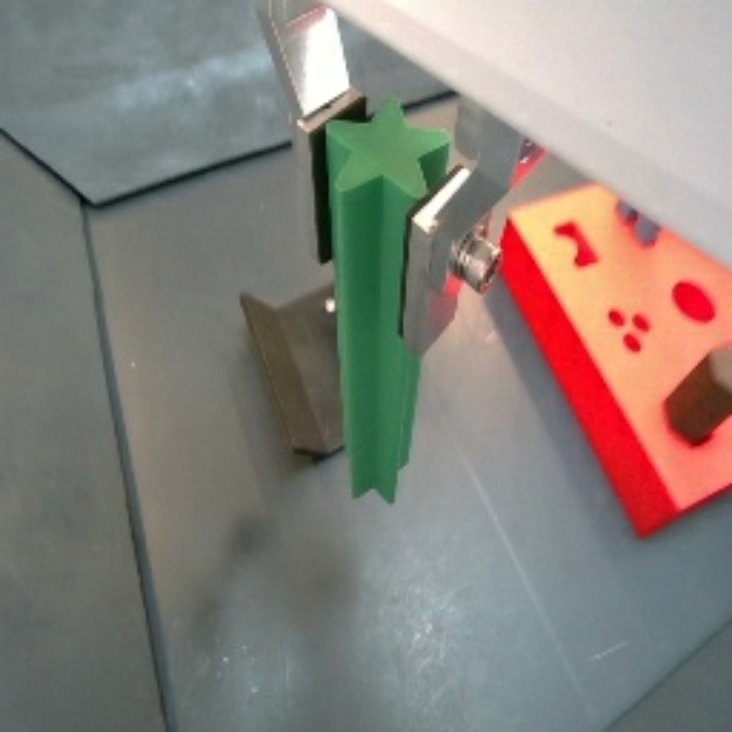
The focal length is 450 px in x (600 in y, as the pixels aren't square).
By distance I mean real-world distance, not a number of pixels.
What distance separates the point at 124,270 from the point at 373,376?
35.3 cm

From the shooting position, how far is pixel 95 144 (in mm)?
456

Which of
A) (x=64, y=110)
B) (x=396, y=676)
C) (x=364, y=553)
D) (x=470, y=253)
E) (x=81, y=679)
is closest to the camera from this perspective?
(x=470, y=253)

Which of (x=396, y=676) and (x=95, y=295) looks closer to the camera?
(x=396, y=676)

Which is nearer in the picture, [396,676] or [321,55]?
[321,55]

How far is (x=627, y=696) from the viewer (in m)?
0.29

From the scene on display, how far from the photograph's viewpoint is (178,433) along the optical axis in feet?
1.19

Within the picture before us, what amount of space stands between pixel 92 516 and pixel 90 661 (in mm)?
73

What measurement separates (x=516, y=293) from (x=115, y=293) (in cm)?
38.1

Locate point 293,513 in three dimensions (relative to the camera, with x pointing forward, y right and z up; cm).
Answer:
(33.8, -4.9, -8.4)

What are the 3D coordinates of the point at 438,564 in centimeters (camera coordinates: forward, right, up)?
(32.6, 6.0, -10.9)

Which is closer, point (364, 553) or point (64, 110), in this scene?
point (364, 553)

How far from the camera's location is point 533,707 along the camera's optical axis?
29.0 cm

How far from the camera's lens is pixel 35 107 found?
0.44 metres

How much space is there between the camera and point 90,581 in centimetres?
28.0

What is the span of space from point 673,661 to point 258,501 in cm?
30.5

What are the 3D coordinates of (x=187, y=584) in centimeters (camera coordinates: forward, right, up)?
(31.3, -12.0, -11.6)

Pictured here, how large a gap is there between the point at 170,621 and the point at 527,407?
0.31m

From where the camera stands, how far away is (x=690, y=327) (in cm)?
36.6

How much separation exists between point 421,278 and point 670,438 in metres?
0.30

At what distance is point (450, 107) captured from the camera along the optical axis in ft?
1.85

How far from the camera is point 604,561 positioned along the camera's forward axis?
33.2 centimetres

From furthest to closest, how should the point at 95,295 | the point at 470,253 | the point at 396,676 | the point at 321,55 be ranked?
the point at 95,295
the point at 396,676
the point at 321,55
the point at 470,253
